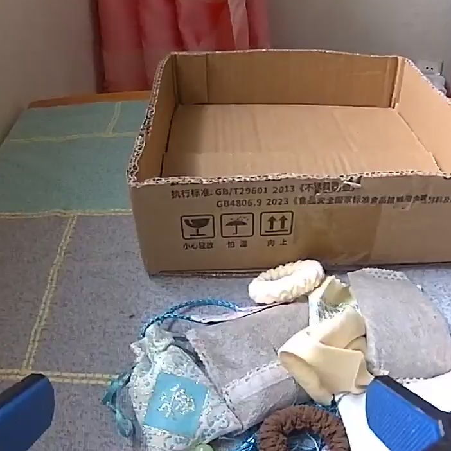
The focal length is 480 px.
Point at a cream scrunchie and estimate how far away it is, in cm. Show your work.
Pixel: (287, 281)
Edges: (249, 296), (324, 270)
Span in the image = √((324 − 249)² + (296 − 270)²) = 79 px
Physical span ≈ 4.9 cm
Distance from the camera = focal length × physical span ÷ span in the image = 480 × 4.9 ÷ 79 = 29.8 cm
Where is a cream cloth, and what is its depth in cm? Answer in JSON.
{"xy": [329, 349], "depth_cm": 22.3}
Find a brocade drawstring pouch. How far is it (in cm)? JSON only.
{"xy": [178, 406], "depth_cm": 23.4}
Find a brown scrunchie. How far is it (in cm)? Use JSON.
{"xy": [303, 445], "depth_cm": 23.4}
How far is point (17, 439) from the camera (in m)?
0.106
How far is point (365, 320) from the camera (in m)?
0.268
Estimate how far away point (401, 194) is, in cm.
27.5
